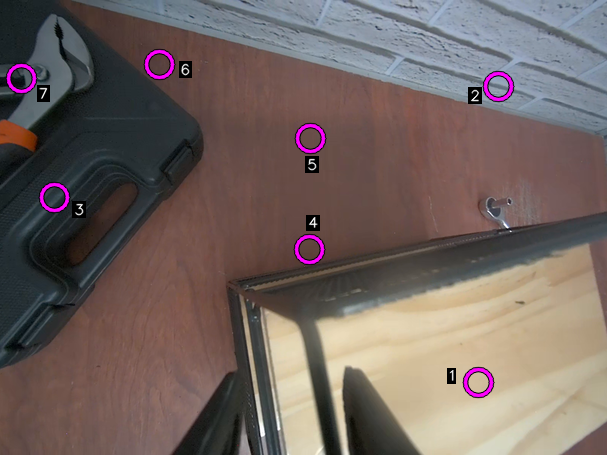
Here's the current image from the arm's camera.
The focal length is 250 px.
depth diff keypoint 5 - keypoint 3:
6.4 in
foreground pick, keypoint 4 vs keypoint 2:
Keypoint 4
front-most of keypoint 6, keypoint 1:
Keypoint 1
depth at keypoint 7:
6.9 in
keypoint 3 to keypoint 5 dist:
10.6 in
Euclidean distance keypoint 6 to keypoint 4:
10.6 in
